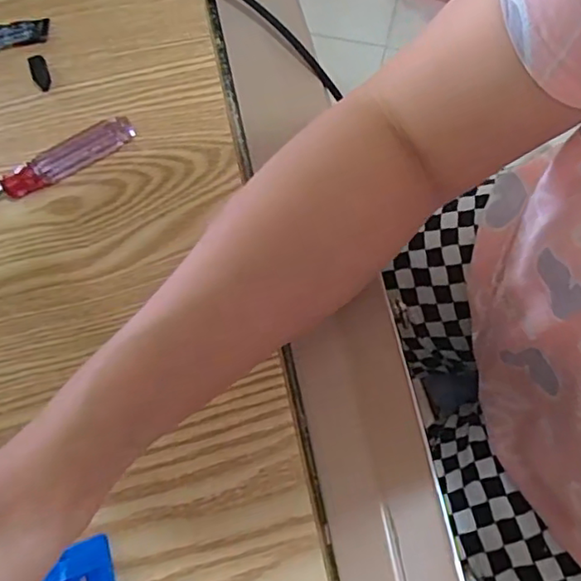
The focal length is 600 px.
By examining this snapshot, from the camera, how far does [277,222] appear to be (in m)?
0.27

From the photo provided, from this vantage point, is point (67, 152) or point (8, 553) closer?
point (8, 553)

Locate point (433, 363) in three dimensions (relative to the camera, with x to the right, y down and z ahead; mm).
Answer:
(145, 71, 597)

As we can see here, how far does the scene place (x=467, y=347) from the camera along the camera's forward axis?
555 millimetres

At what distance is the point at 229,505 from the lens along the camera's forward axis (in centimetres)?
32.5

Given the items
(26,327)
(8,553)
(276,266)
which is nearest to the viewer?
(8,553)

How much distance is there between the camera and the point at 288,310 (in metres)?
0.28

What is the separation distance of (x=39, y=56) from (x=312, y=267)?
0.25 m

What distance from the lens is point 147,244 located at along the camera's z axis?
369mm

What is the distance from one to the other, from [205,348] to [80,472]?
62mm

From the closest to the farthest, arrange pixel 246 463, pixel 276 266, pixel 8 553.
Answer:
pixel 8 553 → pixel 276 266 → pixel 246 463

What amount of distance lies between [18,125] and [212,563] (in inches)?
11.18

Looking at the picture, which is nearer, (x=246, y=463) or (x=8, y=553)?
(x=8, y=553)

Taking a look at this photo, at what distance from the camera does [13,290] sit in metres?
0.37

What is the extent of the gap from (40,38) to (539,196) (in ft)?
1.13

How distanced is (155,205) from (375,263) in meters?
0.15

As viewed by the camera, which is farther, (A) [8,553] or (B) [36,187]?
(B) [36,187]

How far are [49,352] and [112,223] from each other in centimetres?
7.9

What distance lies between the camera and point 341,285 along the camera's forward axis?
296 mm

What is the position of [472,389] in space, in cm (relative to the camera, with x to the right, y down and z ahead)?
(18.7, 9.9, 60.6)

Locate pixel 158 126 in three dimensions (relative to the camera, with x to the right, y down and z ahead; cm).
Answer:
(-8.1, -10.5, 38.8)

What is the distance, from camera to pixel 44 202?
0.38 metres

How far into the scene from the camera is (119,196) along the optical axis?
1.243 feet
